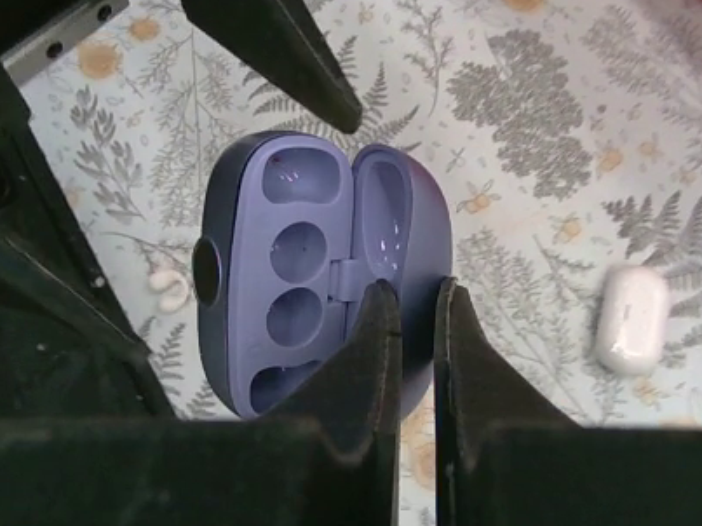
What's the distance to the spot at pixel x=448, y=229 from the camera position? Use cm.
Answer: 14.3
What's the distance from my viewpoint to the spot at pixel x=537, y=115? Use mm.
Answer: 458
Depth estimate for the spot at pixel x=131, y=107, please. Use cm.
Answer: 48.7
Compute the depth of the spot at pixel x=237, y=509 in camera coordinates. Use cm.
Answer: 3.4
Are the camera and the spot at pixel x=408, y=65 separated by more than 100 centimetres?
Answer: No
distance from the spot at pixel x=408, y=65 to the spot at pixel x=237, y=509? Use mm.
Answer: 470
